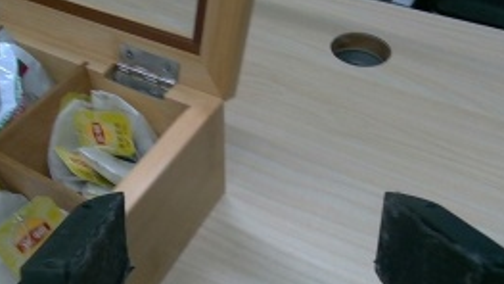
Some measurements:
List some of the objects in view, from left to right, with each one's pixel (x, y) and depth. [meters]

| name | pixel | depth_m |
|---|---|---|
| tea bag | [81, 169] | 0.209 |
| tea bag | [108, 131] | 0.223 |

